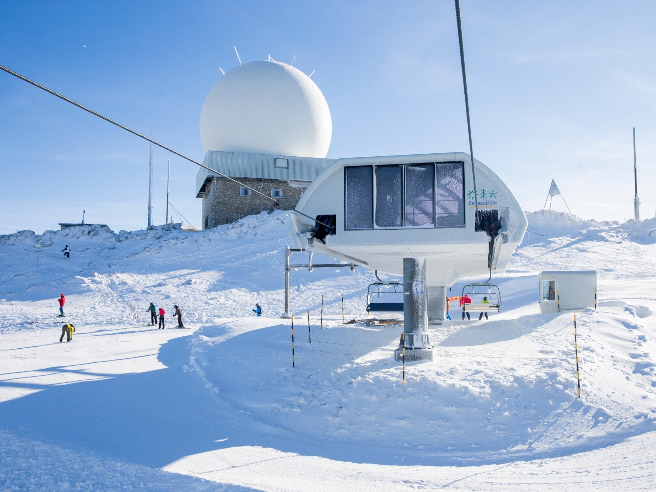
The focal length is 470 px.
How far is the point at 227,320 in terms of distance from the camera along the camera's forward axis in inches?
786

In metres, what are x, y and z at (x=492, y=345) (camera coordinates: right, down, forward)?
(4.75, 2.86, 13.35)

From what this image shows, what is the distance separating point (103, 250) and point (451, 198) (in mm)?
34519

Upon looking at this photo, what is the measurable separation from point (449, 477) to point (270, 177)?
3667 centimetres

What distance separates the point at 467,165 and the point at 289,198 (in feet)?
105

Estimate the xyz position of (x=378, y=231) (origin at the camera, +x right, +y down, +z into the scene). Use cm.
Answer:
(126, -37, 1162)

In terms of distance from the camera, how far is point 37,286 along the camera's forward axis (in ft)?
92.1

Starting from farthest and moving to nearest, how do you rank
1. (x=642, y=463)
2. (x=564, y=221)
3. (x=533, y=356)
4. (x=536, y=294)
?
(x=564, y=221) → (x=536, y=294) → (x=533, y=356) → (x=642, y=463)

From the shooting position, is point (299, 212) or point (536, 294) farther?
point (536, 294)

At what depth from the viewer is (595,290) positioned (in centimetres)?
1667

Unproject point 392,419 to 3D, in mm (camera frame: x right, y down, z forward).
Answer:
(1181, 3190, 8579)

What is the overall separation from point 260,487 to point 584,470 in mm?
4354

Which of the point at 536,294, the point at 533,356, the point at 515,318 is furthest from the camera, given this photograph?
the point at 536,294

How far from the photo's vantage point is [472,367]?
10526 mm

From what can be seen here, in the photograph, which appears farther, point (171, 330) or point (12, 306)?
point (12, 306)

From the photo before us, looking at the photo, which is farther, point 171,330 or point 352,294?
point 352,294

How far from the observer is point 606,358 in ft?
34.9

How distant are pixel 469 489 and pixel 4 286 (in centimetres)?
3114

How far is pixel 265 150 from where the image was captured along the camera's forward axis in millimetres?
41847

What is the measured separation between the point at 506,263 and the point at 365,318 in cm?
733

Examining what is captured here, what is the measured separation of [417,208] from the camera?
11.4 m

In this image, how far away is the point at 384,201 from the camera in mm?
11613

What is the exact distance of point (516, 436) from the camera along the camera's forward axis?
778 cm
